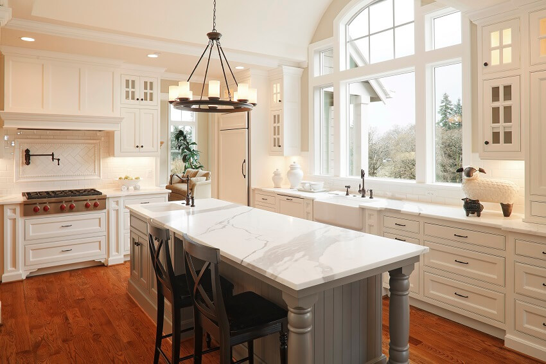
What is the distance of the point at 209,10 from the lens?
4844 millimetres

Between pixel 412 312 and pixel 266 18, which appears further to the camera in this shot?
pixel 266 18

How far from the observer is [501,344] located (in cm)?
310

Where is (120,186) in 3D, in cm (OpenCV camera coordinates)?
(-226, 7, 583)

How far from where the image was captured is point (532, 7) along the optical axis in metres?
3.09

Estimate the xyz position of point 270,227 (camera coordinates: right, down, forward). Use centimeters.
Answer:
(-2, 34, 289)

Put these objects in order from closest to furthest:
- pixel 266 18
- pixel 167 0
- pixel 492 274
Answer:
pixel 492 274 < pixel 167 0 < pixel 266 18

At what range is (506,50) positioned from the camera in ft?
10.8

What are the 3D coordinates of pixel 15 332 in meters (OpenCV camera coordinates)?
(-2.19, 1.27, 3.34)

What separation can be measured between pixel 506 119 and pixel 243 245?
100 inches

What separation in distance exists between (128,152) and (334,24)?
137 inches

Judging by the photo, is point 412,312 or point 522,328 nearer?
point 522,328

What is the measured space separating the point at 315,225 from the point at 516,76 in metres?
2.06

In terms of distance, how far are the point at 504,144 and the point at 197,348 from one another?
2.92 metres

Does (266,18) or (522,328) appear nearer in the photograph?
(522,328)

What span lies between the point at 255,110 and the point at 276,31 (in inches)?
49.0

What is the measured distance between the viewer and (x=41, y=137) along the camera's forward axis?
5.33 m

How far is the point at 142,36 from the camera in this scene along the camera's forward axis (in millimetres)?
4684

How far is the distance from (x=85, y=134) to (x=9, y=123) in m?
1.05

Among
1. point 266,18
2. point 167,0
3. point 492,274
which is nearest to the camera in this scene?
point 492,274

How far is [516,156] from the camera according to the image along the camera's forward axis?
3256 mm

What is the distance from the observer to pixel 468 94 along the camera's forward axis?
3.98 m

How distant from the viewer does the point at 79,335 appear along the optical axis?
3.29 m
